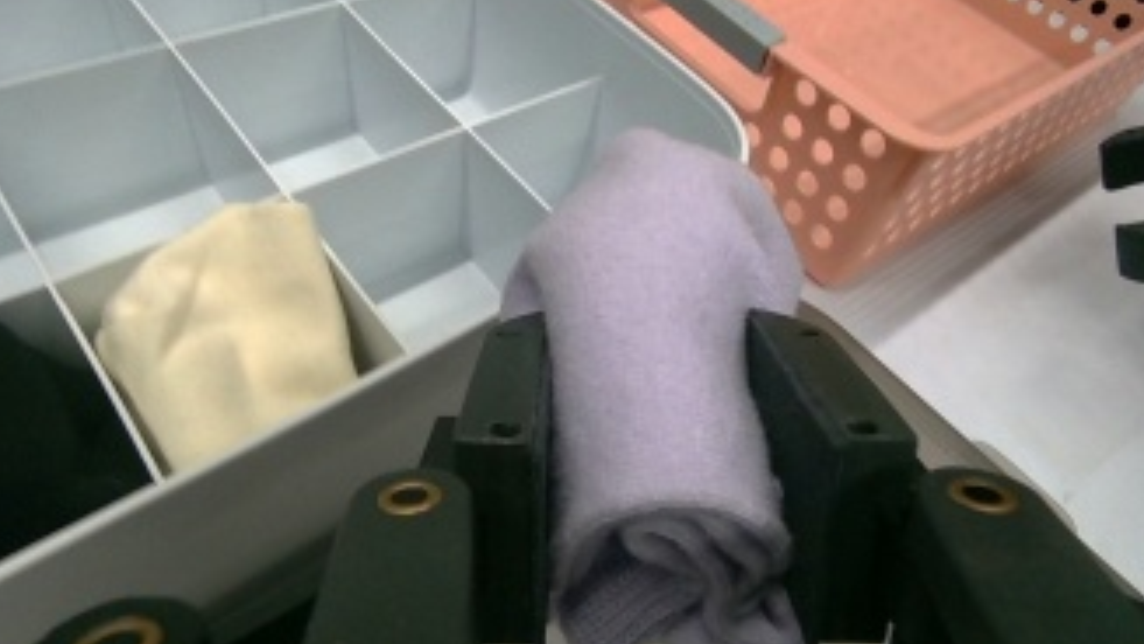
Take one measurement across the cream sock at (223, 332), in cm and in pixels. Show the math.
Physical size ≈ 5.5 cm
Opposite edges: (121, 389), (329, 273)
Size in the image = √((329 - 121)² + (389 - 273)²) = 238 px
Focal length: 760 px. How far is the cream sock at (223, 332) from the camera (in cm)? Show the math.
Depth = focal length · physical size / size in the image = 760 · 5.5 / 238 = 17.6 cm
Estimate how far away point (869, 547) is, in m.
0.072
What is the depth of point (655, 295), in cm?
9.1
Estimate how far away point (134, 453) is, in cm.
17.0
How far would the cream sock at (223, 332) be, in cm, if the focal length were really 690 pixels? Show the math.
Depth = focal length · physical size / size in the image = 690 · 5.5 / 238 = 15.9 cm
